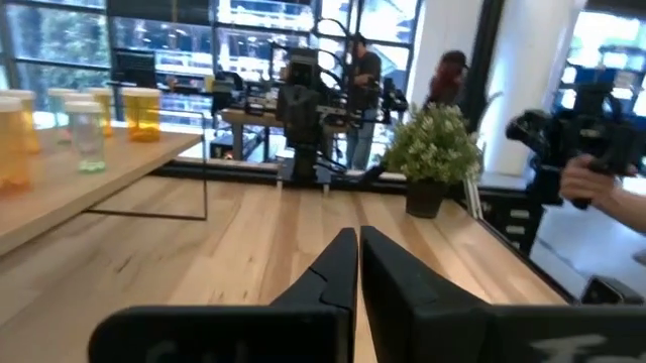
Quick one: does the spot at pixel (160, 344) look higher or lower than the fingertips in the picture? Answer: lower
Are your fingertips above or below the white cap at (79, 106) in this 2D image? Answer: below
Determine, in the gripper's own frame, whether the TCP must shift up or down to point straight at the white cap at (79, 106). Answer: up
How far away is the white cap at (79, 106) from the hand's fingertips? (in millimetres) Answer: 303 millimetres
